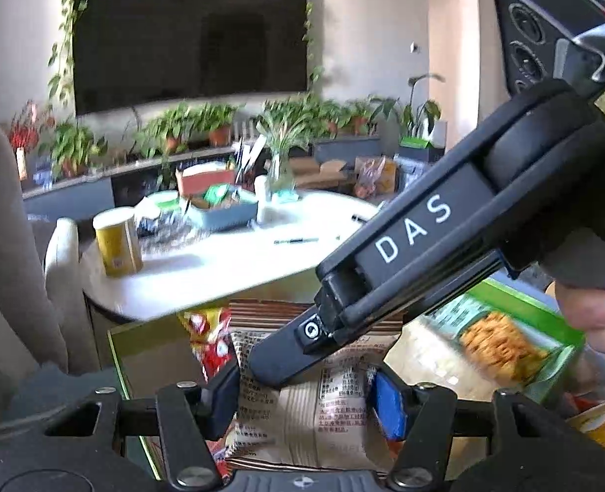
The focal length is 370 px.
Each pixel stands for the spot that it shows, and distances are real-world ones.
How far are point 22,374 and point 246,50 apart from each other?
224.3 cm

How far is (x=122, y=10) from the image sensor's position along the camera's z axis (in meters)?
1.542

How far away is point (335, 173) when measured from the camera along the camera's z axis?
2.157 metres

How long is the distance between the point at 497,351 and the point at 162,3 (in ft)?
7.352

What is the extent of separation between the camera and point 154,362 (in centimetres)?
20.9

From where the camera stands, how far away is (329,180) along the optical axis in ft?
6.896

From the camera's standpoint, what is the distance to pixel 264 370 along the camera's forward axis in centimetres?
12.0

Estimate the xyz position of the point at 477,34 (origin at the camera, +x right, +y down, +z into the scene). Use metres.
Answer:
(1.812, -2.263, 3.104)

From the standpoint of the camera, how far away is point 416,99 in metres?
2.753

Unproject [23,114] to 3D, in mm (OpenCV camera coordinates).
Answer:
(-1389, -703, 1379)

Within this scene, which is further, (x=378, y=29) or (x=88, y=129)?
(x=378, y=29)

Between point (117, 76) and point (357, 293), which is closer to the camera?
point (357, 293)

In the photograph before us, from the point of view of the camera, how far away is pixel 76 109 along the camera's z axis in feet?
5.323

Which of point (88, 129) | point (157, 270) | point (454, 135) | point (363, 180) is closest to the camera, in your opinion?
point (157, 270)

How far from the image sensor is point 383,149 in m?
2.616

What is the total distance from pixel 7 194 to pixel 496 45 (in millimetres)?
4493

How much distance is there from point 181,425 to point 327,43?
2.705m

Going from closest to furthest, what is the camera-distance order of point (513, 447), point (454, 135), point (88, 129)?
point (513, 447)
point (88, 129)
point (454, 135)

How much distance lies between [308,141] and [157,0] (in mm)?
1292

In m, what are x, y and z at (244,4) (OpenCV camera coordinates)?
(-0.351, -1.498, 1.908)

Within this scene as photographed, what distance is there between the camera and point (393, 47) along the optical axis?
264.9 centimetres

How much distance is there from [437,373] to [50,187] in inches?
76.79

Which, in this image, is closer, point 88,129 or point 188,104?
point 88,129
